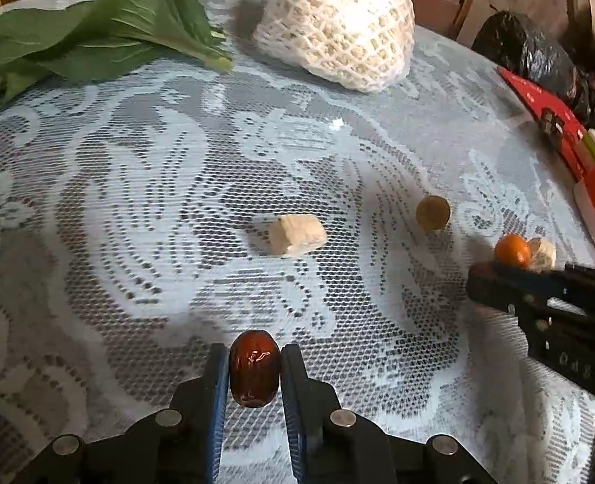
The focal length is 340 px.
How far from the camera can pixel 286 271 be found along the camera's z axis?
188 mm

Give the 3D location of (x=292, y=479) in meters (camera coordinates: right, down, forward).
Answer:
(0.001, 0.117, 0.138)

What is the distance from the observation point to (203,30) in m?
0.233

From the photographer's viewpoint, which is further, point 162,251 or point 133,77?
point 133,77

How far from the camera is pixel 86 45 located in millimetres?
200

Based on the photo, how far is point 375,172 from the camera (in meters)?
0.249

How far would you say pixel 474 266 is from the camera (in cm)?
20.5

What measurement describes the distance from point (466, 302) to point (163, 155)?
230mm

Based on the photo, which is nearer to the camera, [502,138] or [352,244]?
[352,244]

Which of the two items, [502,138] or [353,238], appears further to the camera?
[502,138]

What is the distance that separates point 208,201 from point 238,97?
105 millimetres

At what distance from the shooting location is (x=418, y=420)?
167 millimetres

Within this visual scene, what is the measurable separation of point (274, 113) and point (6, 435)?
27.6cm

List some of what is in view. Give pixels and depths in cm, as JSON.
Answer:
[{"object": "tan fruit", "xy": [432, 212], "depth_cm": 22.3}, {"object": "glossy red jujube", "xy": [254, 375], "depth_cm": 10.7}]

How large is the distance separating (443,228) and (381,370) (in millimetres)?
125

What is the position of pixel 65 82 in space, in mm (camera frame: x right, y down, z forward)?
(-187, -142, 211)

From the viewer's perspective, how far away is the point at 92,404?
0.406ft

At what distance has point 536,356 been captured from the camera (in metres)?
0.134
